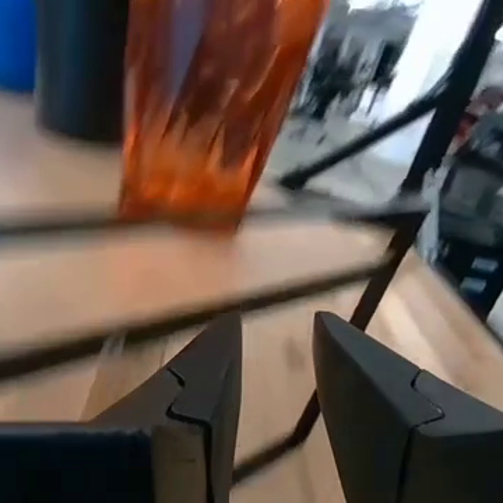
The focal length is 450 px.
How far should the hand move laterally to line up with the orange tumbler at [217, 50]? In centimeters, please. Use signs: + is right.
-2.0
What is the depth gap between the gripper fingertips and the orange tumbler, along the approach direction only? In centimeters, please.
8.2
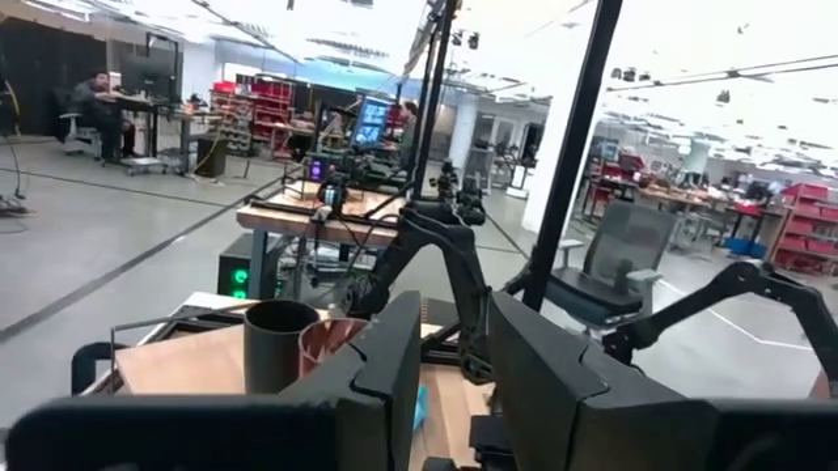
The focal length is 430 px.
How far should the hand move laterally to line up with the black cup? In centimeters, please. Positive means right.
-16.9
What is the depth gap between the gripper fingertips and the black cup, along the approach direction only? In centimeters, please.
31.1
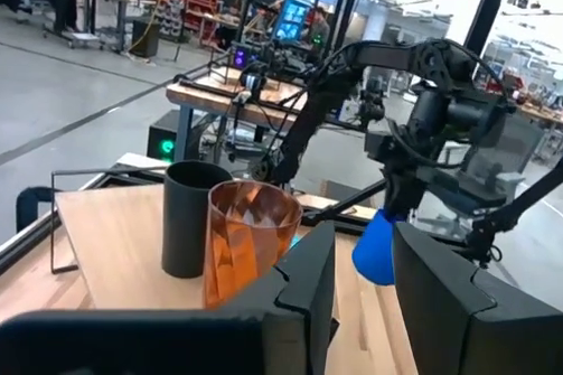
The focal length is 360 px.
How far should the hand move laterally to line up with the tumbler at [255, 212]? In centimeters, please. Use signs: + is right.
-9.7
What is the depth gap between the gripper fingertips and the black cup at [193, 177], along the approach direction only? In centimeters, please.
32.6
